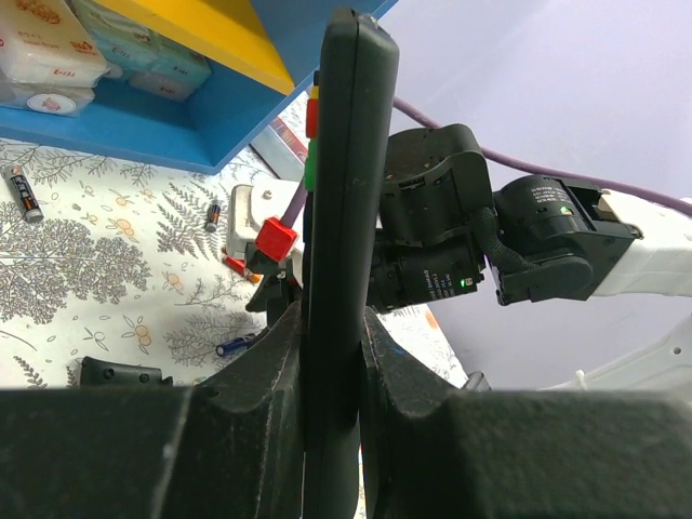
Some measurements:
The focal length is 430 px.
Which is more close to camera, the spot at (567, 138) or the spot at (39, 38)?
The spot at (39, 38).
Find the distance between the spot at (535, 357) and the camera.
29.9 in.
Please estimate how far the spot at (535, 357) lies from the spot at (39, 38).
31.6 in.
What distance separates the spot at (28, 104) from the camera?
12.2 in.
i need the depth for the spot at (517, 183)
11.6 in.
